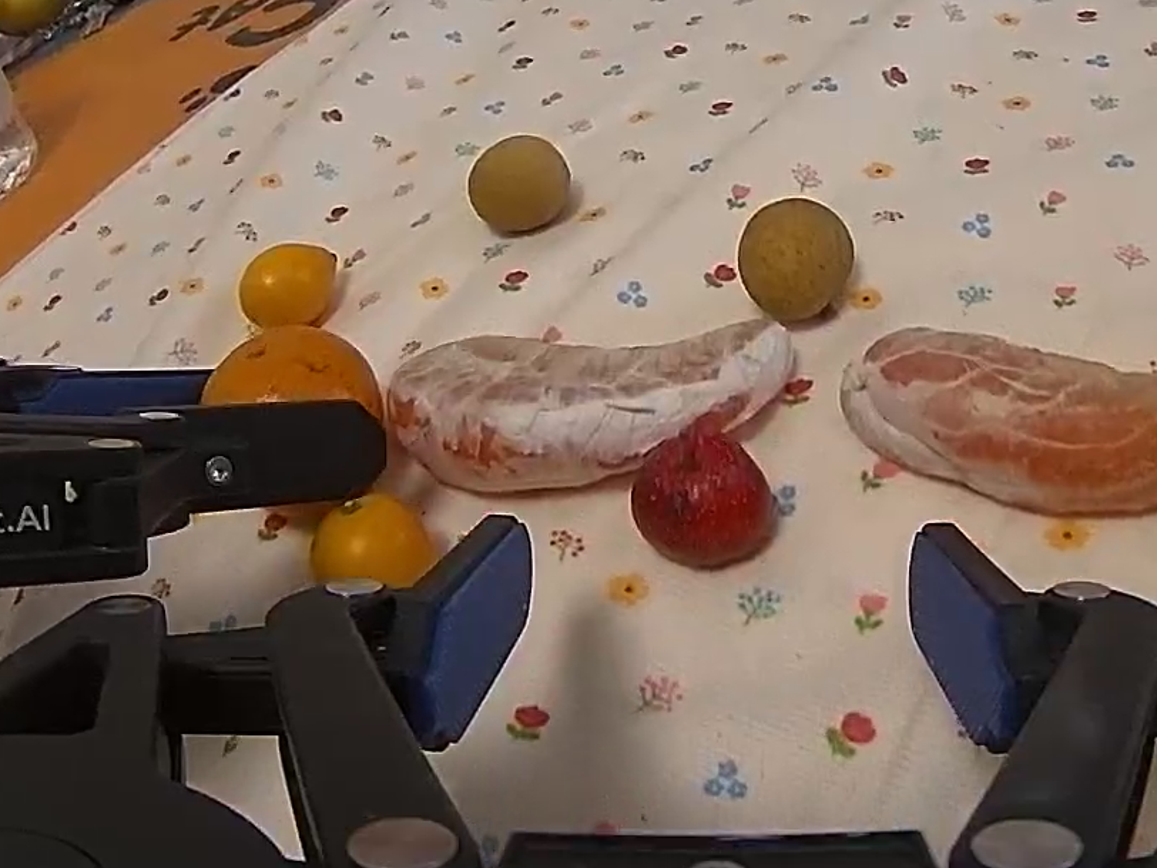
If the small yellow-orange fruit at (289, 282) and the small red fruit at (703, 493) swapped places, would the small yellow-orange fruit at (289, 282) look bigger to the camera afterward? yes
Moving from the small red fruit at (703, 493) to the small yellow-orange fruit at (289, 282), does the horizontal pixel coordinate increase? no
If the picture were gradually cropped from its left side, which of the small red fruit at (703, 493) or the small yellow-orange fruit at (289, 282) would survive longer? the small red fruit
